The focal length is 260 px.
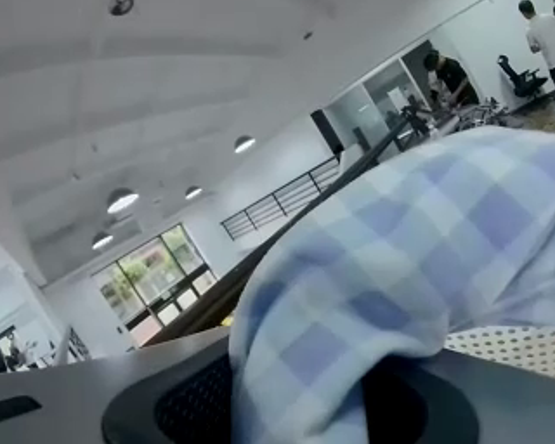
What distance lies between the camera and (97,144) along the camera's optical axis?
3647mm

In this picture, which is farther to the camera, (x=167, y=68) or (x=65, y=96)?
(x=167, y=68)

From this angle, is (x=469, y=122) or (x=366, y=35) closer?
(x=469, y=122)

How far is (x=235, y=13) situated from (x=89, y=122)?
259.0 cm

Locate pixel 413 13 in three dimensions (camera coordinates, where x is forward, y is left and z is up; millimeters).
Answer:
(3633, -2528, 3868)

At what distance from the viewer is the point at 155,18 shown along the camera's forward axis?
2.358 m

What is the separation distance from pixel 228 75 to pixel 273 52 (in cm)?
107.7

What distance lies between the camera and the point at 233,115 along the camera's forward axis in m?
5.879

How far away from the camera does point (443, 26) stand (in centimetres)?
355.6

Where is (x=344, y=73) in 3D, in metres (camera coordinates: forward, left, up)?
(4.964, -1.418, 3.163)

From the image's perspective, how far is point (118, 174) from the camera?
4.628 meters

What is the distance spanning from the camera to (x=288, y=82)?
554.2 centimetres

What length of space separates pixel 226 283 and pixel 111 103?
3.762 meters

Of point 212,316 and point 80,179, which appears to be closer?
point 212,316

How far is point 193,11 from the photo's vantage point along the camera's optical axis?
8.489 feet

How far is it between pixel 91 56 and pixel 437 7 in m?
5.532

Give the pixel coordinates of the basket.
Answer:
[550, 347]

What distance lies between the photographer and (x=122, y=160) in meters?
4.418
